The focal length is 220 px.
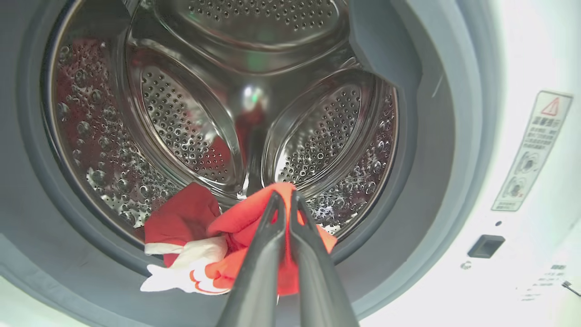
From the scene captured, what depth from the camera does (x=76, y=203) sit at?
0.20 meters

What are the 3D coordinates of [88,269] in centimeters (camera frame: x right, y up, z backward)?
(-16.3, -7.4, -16.9)

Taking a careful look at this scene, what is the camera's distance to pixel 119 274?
18.4 centimetres

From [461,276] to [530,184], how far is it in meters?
0.08

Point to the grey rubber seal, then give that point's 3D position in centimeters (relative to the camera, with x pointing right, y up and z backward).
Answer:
[431, 136], at (6.9, 2.0, -10.6)

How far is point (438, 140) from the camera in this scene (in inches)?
4.02

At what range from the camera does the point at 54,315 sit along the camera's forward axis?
13.7 cm

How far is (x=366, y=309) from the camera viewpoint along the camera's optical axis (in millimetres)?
165

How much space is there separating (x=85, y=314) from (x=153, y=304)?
0.151ft

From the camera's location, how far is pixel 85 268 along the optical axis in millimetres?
168

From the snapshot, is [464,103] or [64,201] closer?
[464,103]

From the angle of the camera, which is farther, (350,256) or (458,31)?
(350,256)

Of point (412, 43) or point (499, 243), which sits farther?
point (499, 243)

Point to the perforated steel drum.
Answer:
(181, 118)

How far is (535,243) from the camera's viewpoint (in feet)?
0.45

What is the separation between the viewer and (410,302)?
0.18m

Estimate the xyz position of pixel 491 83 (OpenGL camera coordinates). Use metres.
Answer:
(0.085, 0.040, -0.089)
